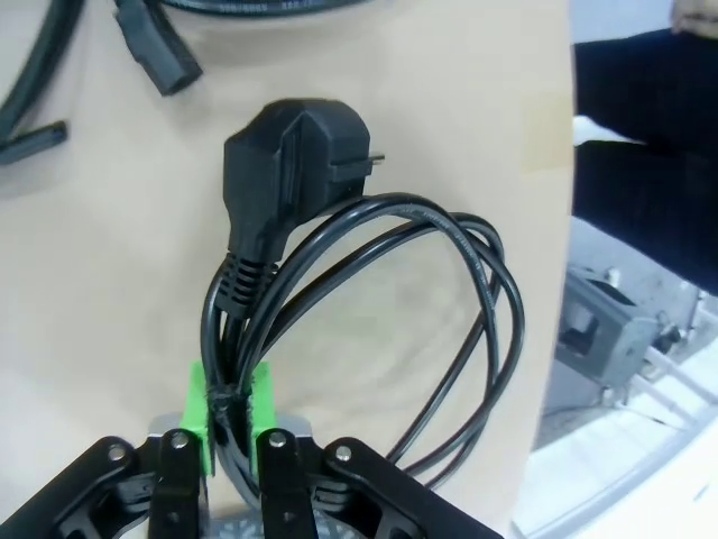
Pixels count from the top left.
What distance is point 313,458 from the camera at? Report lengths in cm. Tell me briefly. About 9.9 cm.
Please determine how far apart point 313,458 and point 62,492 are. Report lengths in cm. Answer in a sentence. That's roughly 6.5 cm.
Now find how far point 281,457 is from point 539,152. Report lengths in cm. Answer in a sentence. It's about 16.5 cm.
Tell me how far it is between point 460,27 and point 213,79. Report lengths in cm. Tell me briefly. Around 11.8 cm, point to point.
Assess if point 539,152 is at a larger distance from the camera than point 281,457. yes
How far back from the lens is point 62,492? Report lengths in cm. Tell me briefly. Close to 6.9 cm.
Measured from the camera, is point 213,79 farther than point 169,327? no
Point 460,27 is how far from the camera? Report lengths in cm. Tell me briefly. Depth: 15.4 cm.
